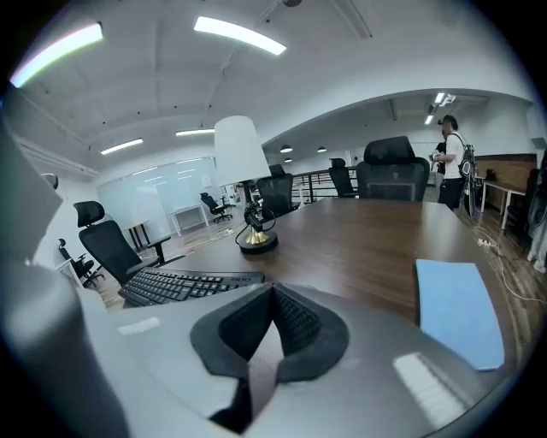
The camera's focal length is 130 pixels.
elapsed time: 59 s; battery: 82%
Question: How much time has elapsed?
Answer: 59 seconds have elapsed.

Question: From the camera, how far is the spot at (296, 115) in cm? No need to be exact. Reply in plain English.
Answer: The depth is 259 centimetres.

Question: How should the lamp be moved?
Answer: Hold it by its base or stem, keep it upright, and watch the cord.

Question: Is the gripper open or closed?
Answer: Slightly open

Question: The keyboard at pixel (184, 285) or the spot at (223, 125): which one is farther away from the camera? Reply in plain English.
Answer: The spot at (223, 125) is deeper.

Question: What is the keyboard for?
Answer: It is used for typing text and commands into a computer.

